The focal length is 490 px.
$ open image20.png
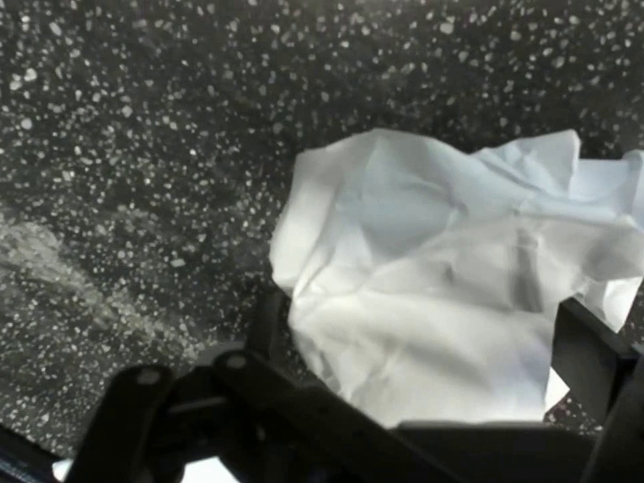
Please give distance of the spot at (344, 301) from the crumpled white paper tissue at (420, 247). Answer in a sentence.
Between the spot at (344, 301) and the crumpled white paper tissue at (420, 247), the distance is 3.1cm.
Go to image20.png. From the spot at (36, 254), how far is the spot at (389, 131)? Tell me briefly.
The spot at (36, 254) and the spot at (389, 131) are 14.4cm apart.
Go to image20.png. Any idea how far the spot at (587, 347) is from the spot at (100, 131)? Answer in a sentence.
Between the spot at (587, 347) and the spot at (100, 131), the distance is 16.5cm.
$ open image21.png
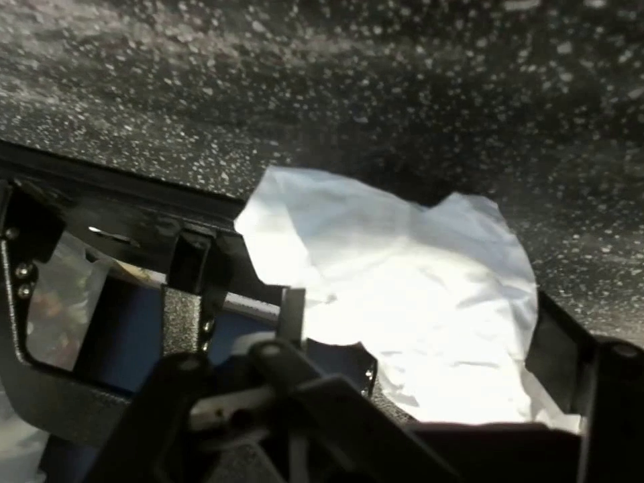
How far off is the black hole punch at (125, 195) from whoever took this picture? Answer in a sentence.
The black hole punch at (125, 195) appears at a camera distance of 23.7cm.
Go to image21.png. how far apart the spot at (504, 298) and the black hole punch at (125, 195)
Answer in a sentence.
distance from the spot at (504, 298) to the black hole punch at (125, 195) is roughly 17.8cm
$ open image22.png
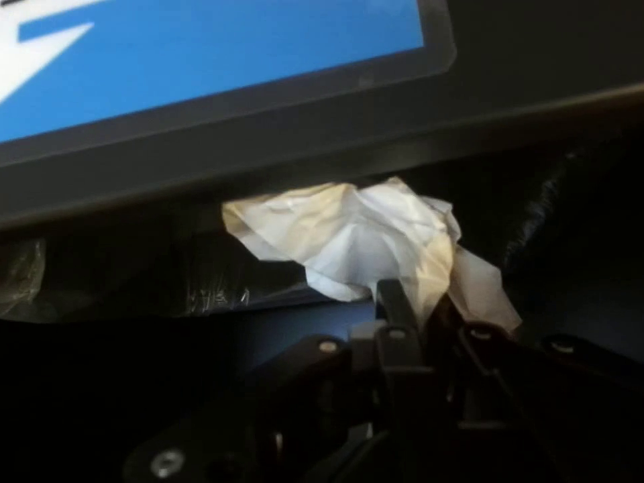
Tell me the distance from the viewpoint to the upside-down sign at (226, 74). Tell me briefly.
The upside-down sign at (226, 74) sits 13.1cm from the camera.
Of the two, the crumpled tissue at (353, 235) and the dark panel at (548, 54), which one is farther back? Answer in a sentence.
From the camera's viewpoint, the farther of the crumpled tissue at (353, 235) and the dark panel at (548, 54) is the crumpled tissue.
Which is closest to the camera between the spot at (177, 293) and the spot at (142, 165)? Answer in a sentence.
Of the two, the spot at (177, 293) and the spot at (142, 165), the one nearest the camera is the spot at (142, 165).
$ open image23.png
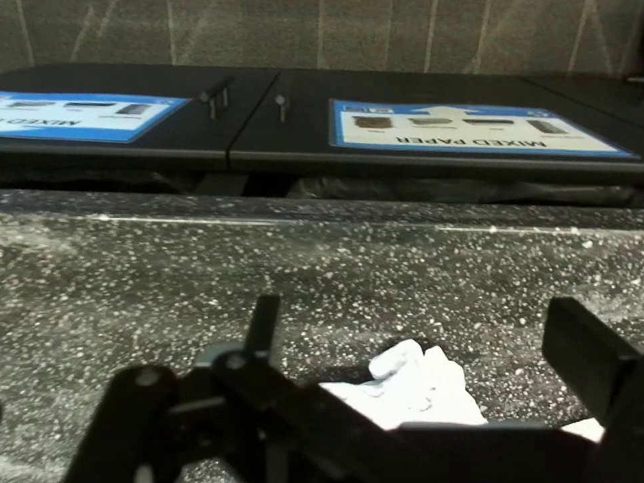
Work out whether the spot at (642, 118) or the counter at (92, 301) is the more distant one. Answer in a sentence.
Seen from the camera, of the spot at (642, 118) and the counter at (92, 301) the further one is the spot at (642, 118).
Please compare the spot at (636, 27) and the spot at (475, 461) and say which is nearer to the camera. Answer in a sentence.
Of the spot at (636, 27) and the spot at (475, 461), the one in front from the camera's view is the spot at (475, 461).
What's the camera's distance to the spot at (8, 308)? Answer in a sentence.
In camera coordinates, the spot at (8, 308) has a depth of 30.1cm.
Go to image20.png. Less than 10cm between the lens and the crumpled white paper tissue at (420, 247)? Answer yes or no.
no
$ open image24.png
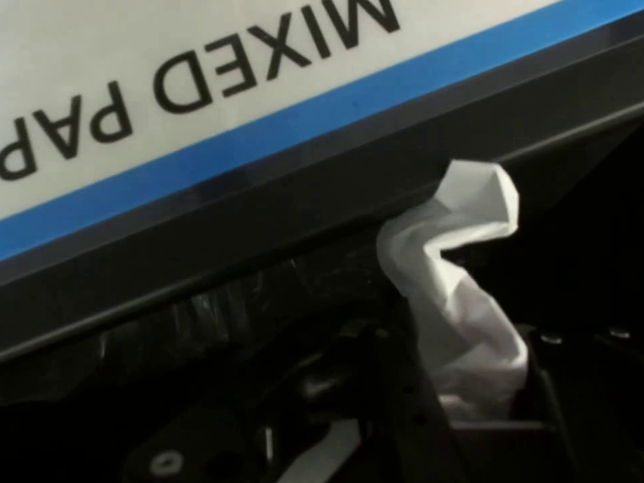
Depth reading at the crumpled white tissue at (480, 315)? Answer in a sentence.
The crumpled white tissue at (480, 315) is at a depth of 12.5cm.
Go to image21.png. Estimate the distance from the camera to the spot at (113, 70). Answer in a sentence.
The z-distance from the camera to the spot at (113, 70) is 16.2cm.
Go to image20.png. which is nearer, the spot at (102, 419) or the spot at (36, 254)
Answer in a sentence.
Of the spot at (102, 419) and the spot at (36, 254), the camera is closer to the spot at (102, 419).
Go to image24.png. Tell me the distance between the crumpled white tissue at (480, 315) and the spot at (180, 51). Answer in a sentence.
Measured in 3D, the distance from the crumpled white tissue at (480, 315) to the spot at (180, 51) is 11.0cm.
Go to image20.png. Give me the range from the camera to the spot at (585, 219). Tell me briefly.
From the lens, the spot at (585, 219) is about 14.1cm away.
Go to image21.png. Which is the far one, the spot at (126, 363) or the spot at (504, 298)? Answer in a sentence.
Of the two, the spot at (126, 363) and the spot at (504, 298), the farther is the spot at (126, 363).
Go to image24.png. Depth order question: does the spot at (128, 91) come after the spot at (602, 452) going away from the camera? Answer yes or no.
yes
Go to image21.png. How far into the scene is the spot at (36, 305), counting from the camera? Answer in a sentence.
The estimated depth of the spot at (36, 305) from the camera is 40.1cm.
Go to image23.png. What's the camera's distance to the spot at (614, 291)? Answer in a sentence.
By my estimate, the spot at (614, 291) is 29.2cm from the camera.
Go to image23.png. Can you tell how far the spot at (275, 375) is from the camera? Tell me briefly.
Measured from the camera, the spot at (275, 375) is 10.9cm away.
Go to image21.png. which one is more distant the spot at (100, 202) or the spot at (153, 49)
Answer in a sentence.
Checking the spot at (100, 202) against the spot at (153, 49), the farther from the camera turns out to be the spot at (100, 202).
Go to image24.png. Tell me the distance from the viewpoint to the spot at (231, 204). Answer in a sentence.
The estimated depth of the spot at (231, 204) from the camera is 13.0cm.
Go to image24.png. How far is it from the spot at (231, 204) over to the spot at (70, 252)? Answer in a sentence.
The segment joining the spot at (231, 204) and the spot at (70, 252) has a length of 4.5cm.
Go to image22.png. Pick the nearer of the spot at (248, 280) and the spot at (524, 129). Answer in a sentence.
Looking at the spot at (248, 280) and the spot at (524, 129), the camera sits closer to the spot at (524, 129).
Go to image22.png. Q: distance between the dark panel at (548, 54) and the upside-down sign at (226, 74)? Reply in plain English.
Straight-line distance, the dark panel at (548, 54) to the upside-down sign at (226, 74): 7.9cm.
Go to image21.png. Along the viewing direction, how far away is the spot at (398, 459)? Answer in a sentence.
The z-distance from the camera to the spot at (398, 459) is 7.6cm.
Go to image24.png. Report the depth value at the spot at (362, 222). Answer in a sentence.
The distance from the camera to the spot at (362, 222) is 13.0cm.
